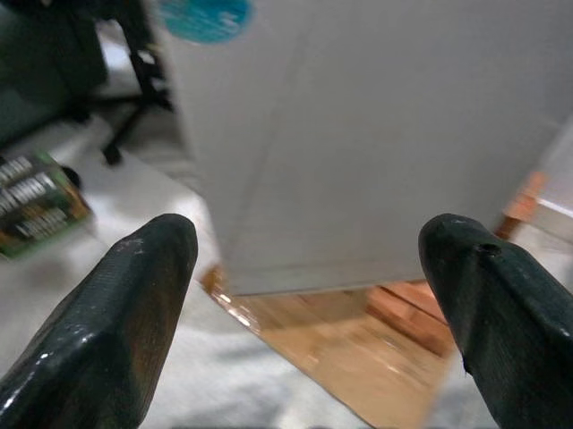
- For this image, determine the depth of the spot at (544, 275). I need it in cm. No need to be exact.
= 7
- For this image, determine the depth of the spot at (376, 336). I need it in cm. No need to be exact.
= 83
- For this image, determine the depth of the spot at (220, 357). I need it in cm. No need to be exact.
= 81
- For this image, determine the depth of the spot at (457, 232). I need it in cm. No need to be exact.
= 9
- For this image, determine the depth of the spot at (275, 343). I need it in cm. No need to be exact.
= 83
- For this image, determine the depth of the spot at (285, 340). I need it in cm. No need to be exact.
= 83
